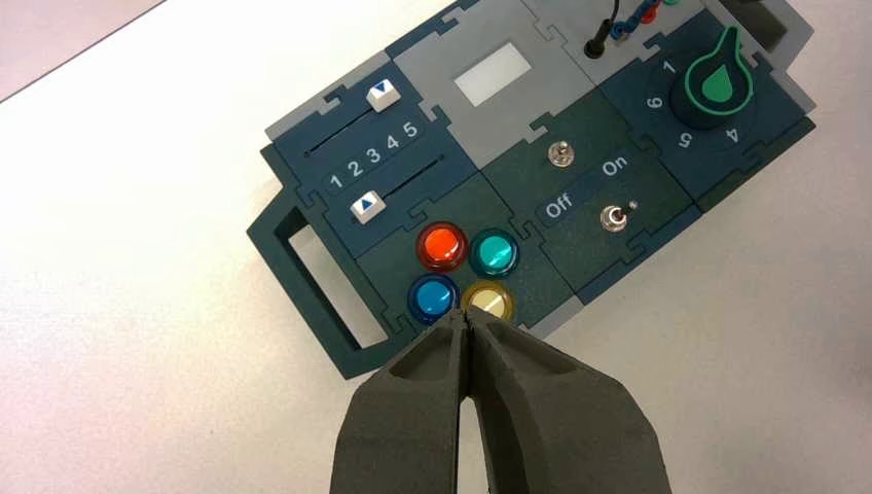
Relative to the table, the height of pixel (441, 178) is 0.076 m.
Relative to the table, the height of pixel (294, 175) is 0.076 m.
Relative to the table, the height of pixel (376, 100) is 0.088 m.
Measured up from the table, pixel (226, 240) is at 0.000 m.
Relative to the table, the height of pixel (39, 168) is 0.000 m.
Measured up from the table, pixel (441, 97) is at 0.075 m.
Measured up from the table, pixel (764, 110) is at 0.078 m.
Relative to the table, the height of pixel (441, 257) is 0.085 m.
